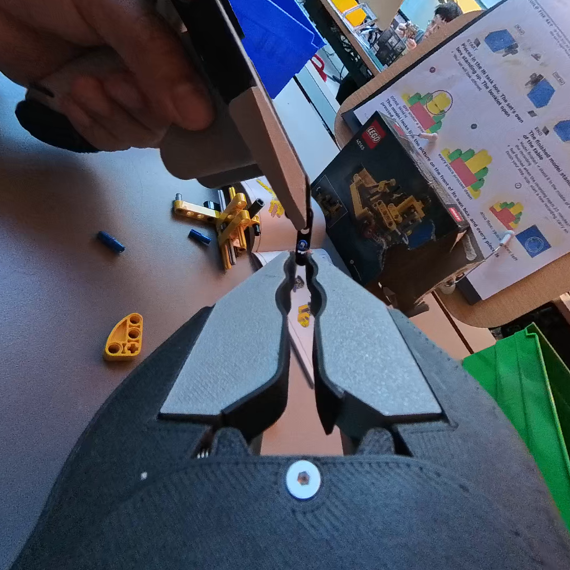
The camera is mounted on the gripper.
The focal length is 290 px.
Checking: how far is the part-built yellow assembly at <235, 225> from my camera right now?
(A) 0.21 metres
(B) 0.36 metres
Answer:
A
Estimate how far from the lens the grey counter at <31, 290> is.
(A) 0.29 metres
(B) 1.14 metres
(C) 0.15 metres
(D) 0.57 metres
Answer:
C
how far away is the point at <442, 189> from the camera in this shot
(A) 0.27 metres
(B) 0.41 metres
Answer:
A
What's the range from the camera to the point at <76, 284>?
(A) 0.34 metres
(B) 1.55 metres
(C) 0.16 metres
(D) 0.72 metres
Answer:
C
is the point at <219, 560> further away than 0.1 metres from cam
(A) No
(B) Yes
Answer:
A
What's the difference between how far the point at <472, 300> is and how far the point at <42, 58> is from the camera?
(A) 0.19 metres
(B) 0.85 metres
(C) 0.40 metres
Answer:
A
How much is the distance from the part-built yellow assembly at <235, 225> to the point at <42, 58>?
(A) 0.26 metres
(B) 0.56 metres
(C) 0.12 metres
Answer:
C
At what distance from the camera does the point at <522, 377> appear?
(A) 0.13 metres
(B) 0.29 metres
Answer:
B
